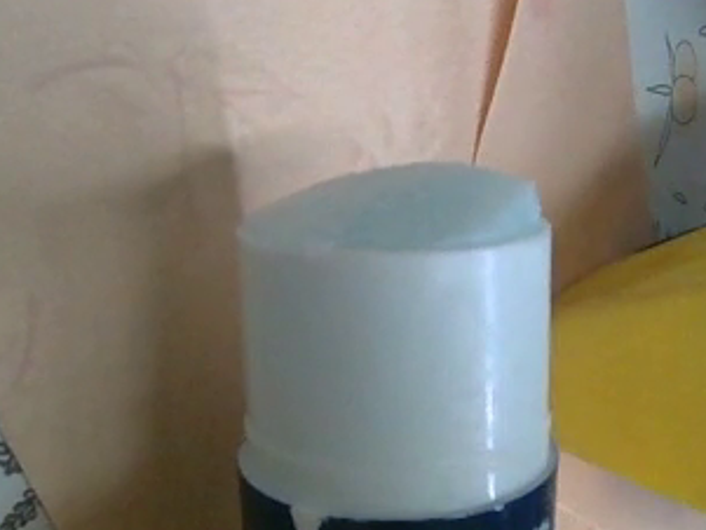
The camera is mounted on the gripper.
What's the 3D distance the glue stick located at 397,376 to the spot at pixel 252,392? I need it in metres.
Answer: 0.012 metres
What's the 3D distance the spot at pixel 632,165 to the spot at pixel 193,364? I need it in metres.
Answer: 0.091 metres
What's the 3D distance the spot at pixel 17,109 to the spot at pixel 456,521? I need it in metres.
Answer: 0.047 metres
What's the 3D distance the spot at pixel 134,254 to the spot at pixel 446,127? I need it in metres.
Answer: 0.046 metres
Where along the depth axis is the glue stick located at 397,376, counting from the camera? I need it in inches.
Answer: 2.3 inches
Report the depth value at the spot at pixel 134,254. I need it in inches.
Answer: 3.3 inches
